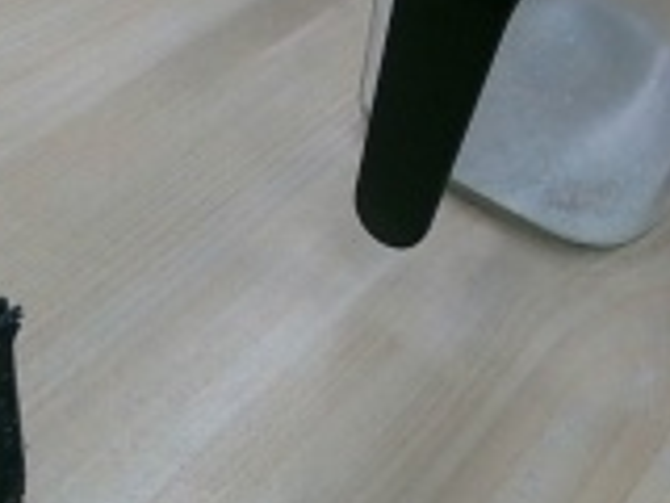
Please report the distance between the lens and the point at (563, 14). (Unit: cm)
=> 16.1
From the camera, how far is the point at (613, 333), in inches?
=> 7.3
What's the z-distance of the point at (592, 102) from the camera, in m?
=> 0.171
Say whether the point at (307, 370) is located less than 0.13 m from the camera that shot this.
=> no
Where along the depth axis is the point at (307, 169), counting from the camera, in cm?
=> 20.6
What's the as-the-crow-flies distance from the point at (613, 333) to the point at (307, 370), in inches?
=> 2.5
